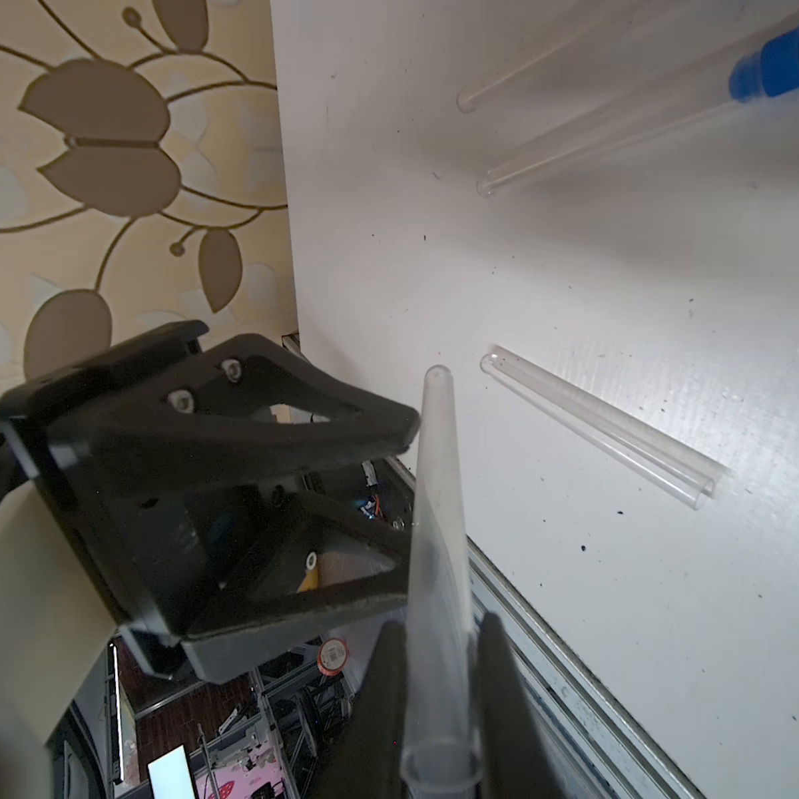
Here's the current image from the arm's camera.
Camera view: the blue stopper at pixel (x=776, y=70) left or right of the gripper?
Right
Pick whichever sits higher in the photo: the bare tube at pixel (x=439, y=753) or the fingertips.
The fingertips
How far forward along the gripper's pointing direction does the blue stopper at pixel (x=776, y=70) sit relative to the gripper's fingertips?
10.8 cm
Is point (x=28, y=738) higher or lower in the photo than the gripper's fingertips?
Lower
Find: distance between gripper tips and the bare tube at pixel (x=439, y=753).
1.8 cm
